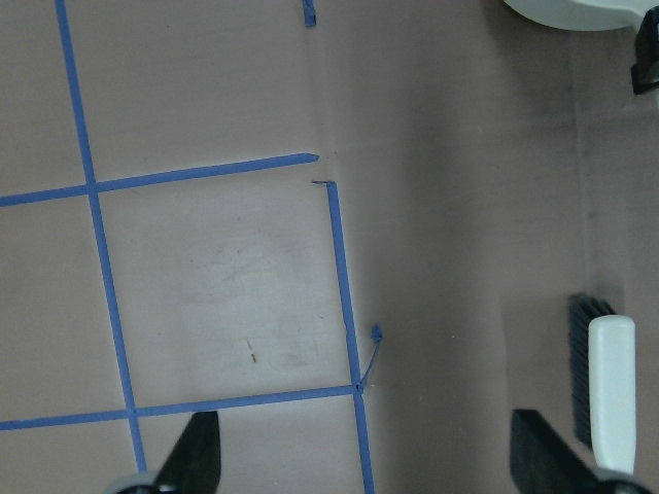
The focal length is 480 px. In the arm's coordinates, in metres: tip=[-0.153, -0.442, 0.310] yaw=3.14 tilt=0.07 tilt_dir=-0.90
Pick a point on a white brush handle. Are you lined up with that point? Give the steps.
White brush handle: at (612, 354)
Where the gripper would land: (361, 286)
Gap right in the picture ≈ 0.218 m
Gap up in the picture ≈ -0.057 m
Picture right, in the arm's axes = (cos(yaw), sin(yaw)) = (cos(3.14), sin(3.14)) = (-1.000, 0.002)
Picture up, in the arm's axes = (-sin(yaw), cos(yaw)) = (-0.002, -1.000)
Move = gap right · picture right + gap up · picture up = 0.218 · (-1.000, 0.002) + (-0.057) · (-0.002, -1.000) = (-0.218, 0.057) m
New position = tip + move = (-0.153, -0.442) + (-0.218, 0.057) = (-0.371, -0.385) m
Length of the move = √((-0.218)² + 0.057²) = 0.225 m
Lined up (within 0.02 m)? 0.225 ≥ 0.02, so no
